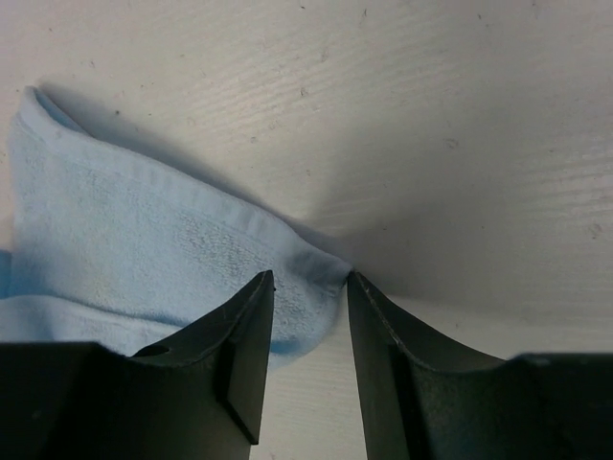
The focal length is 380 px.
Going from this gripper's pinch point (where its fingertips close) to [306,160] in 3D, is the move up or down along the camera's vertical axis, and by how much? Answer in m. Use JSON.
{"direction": "up", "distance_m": 0.045}

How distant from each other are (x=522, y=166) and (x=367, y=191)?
4.8cm

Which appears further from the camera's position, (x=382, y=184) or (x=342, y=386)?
(x=342, y=386)

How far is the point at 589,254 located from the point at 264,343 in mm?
104

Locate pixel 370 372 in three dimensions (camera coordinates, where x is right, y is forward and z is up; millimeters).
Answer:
(14, 94, -34)

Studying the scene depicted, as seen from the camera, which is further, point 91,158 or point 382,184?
point 91,158

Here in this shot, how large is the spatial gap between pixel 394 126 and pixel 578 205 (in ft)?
0.19

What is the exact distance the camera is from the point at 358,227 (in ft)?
0.46

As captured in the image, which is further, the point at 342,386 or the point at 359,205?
the point at 342,386

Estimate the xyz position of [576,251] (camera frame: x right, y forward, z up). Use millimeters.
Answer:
(80, 114, -5)

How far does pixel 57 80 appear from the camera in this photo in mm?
161

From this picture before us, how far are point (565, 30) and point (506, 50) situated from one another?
0.044 ft

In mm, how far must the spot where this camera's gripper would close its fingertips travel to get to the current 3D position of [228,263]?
40

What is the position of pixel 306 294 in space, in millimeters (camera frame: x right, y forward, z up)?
(-3, 157, -24)

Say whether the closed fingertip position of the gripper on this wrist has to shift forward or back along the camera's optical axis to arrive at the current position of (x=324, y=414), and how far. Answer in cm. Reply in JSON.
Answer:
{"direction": "forward", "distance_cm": 4.6}

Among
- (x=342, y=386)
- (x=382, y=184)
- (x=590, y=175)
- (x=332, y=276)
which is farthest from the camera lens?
(x=342, y=386)

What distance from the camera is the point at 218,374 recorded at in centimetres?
6.5

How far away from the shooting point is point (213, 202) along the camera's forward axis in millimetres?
155

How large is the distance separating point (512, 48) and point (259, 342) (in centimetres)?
10.5

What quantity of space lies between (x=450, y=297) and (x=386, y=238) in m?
0.03

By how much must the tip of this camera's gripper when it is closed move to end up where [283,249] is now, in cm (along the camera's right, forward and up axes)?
(-1.1, 0.1, 1.2)

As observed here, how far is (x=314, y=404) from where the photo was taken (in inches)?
7.65

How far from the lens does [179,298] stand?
18.6cm

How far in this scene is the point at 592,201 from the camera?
10.7 cm

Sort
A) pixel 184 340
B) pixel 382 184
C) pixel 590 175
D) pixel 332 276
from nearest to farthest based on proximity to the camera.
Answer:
pixel 184 340
pixel 590 175
pixel 382 184
pixel 332 276

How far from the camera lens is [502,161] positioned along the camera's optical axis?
111 millimetres

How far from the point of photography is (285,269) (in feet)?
0.51
